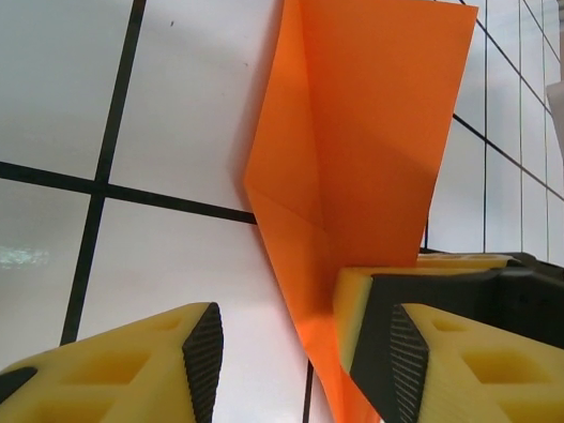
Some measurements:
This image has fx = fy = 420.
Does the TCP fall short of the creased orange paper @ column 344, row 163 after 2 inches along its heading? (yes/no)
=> yes
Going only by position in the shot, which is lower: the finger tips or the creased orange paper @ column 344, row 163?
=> the finger tips
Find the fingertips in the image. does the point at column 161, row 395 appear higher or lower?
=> lower
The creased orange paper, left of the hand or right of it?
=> right
